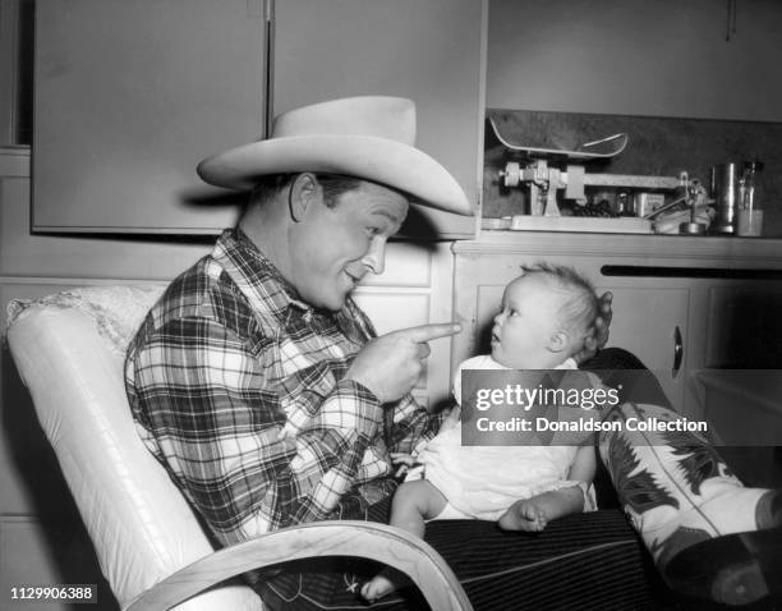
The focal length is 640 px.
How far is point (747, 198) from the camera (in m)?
1.89
